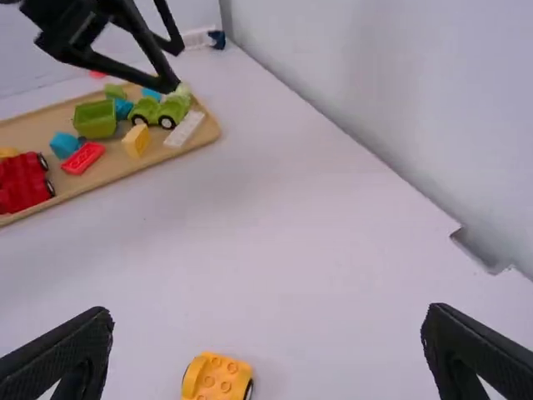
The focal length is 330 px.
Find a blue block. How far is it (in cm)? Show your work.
Position in the image: (63, 145)
Endpoints: (54, 153), (72, 135)
Size in pixels = √((72 − 54)² + (153 − 135)²) = 25 px
Physical size ≈ 3.9 cm
Distance from the camera = focal length × physical size ÷ size in pixels = 330 × 3.9 ÷ 25 = 51.5 cm
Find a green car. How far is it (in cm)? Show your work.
Position in the image: (167, 114)
Endpoints: (130, 111), (186, 111)
Size in pixels = 186 − 130 = 56 px
Physical size ≈ 9.6 cm
Distance from the camera = focal length × physical size ÷ size in pixels = 330 × 9.6 ÷ 56 = 56.6 cm
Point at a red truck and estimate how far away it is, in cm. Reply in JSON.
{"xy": [25, 185], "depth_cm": 44.7}
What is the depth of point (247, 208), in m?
0.448
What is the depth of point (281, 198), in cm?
45.9
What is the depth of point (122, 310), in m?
0.357
